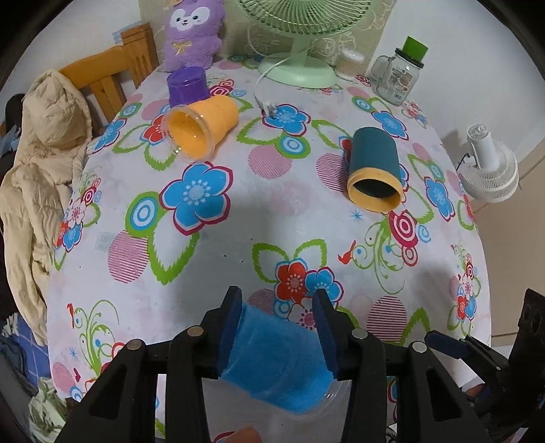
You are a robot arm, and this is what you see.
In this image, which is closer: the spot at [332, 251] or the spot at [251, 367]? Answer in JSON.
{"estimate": "spot at [251, 367]"}
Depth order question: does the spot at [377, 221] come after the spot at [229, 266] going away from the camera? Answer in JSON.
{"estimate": true}
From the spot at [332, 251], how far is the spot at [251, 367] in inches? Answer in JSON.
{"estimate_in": 5.8}
